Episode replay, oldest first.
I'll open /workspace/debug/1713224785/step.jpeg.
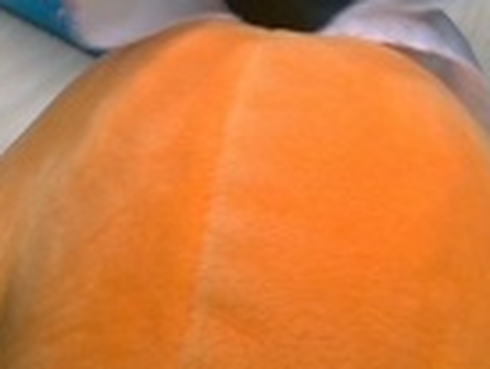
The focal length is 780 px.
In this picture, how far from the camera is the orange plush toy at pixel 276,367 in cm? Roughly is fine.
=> 7
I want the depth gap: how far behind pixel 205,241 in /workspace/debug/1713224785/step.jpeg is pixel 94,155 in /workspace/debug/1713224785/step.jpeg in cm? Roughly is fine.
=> 3
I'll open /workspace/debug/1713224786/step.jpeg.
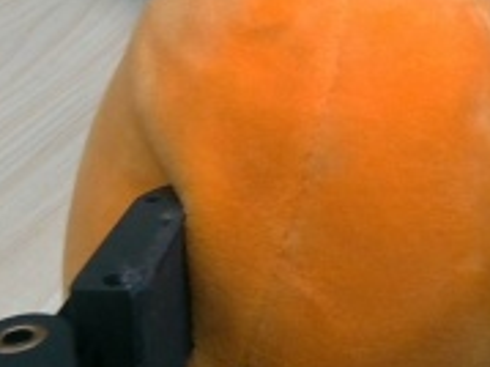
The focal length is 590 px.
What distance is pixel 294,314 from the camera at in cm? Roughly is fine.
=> 8
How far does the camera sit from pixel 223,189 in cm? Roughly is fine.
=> 8
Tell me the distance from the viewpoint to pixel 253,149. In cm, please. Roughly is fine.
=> 8
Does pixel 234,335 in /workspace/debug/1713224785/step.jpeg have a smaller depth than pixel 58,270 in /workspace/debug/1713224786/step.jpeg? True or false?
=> true
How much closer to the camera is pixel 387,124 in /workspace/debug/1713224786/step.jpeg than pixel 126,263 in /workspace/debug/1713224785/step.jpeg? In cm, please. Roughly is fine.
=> 2
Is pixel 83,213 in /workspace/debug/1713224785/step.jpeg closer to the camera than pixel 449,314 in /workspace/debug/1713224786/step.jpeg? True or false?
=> false
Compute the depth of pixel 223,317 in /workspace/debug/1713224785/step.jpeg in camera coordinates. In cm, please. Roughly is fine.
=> 7
